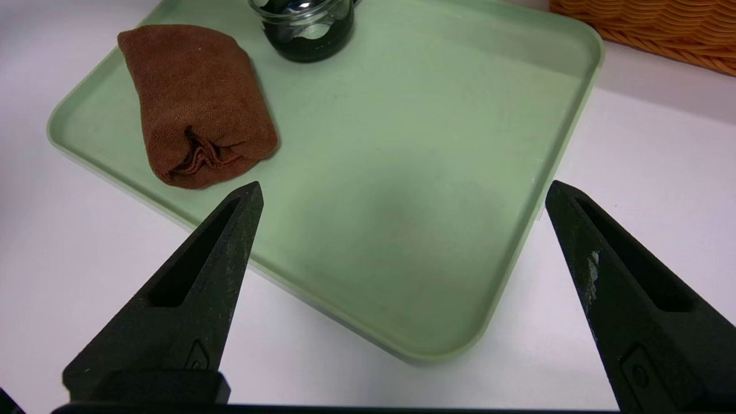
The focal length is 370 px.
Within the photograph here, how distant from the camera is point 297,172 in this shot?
267 millimetres

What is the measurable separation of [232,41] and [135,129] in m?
0.11

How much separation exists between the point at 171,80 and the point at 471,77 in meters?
0.21

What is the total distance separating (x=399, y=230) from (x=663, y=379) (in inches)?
7.02

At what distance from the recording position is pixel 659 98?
253 millimetres

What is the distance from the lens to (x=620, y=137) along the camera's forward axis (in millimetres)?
245

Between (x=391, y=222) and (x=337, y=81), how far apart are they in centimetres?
12.9

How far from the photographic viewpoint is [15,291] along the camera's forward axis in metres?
0.26

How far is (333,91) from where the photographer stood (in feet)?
0.96

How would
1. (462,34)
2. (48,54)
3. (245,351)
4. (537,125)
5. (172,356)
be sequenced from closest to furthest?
(172,356) → (245,351) → (537,125) → (462,34) → (48,54)

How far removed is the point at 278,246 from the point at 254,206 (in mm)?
138

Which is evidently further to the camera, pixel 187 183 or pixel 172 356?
pixel 187 183

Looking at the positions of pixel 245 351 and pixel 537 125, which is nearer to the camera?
pixel 245 351

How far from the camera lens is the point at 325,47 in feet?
0.96

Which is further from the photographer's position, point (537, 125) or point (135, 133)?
point (135, 133)

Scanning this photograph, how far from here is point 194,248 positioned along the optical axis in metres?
0.09

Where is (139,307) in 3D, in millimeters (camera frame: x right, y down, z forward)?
(-45, 19, 72)

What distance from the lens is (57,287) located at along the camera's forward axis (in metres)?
0.26

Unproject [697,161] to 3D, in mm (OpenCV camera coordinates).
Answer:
(205, -30, 231)

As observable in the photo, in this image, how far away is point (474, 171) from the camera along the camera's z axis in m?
0.25

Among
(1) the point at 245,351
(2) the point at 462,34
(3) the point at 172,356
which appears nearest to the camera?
(3) the point at 172,356

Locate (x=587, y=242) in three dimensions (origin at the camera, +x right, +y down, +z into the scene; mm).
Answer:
(53, 8, 90)

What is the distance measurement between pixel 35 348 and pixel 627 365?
0.33 meters
